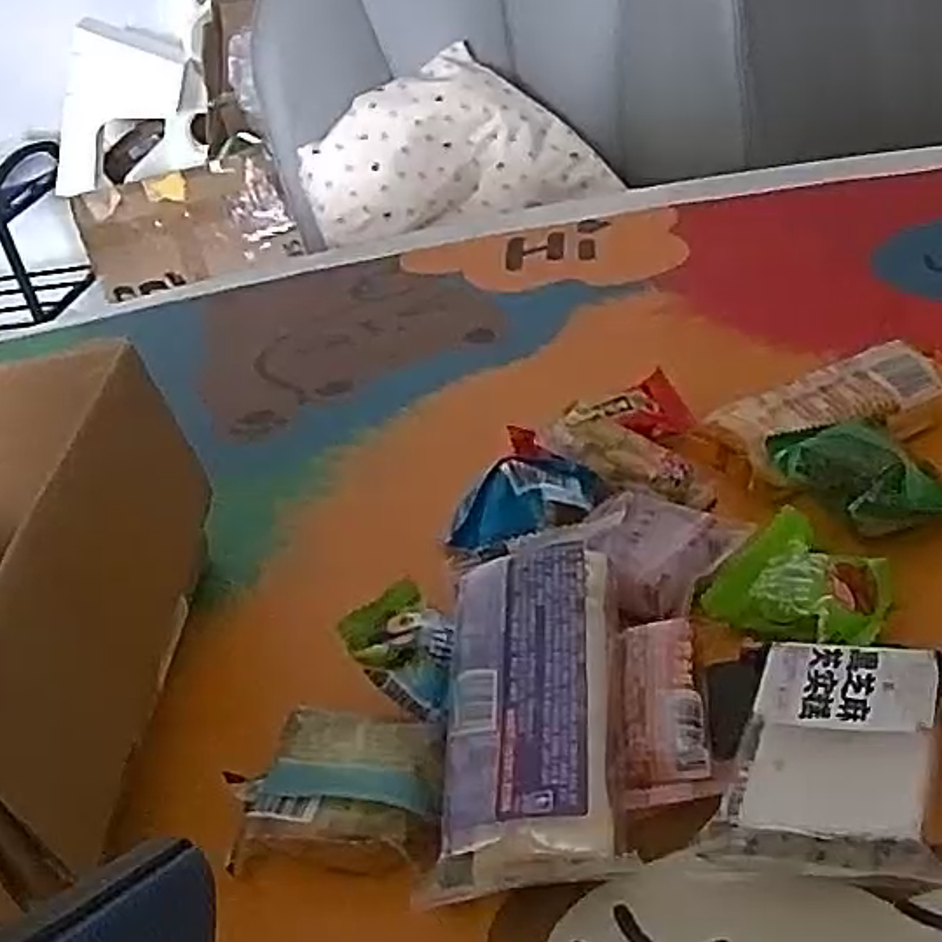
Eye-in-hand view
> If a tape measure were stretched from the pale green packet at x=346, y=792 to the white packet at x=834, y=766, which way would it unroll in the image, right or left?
right
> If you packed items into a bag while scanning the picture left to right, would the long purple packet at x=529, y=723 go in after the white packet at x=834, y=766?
no
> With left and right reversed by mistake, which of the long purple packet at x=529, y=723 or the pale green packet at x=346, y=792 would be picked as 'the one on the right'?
the pale green packet
